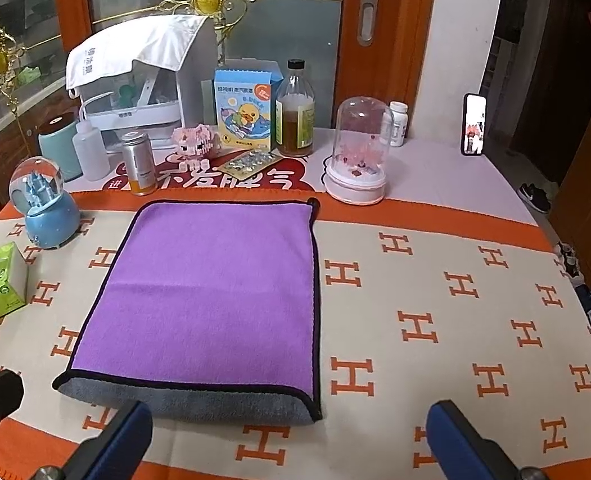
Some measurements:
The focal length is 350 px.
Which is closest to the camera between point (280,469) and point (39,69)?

point (280,469)

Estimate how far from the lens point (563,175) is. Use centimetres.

~218.8 cm

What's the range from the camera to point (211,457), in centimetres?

~26.9 cm

